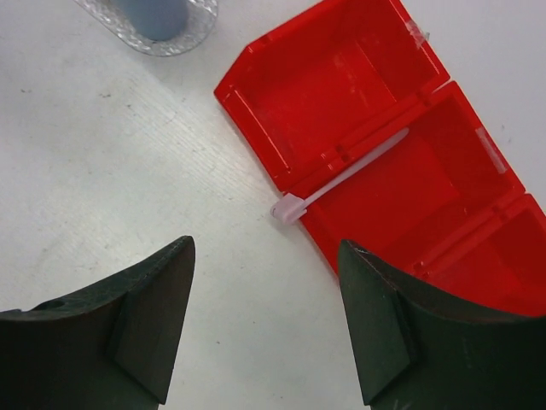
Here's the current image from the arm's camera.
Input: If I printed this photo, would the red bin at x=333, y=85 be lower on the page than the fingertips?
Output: No.
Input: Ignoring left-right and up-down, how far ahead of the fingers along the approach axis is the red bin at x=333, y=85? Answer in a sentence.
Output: Looking down the gripper's axis, the fingertips are behind the red bin at x=333, y=85 by 0.251 m.
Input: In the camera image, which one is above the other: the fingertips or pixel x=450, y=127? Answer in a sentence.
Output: Pixel x=450, y=127 appears above the fingertips in the camera image.
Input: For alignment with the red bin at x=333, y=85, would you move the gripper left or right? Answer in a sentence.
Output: The lateral correction needed for the red bin at x=333, y=85 is to the right.
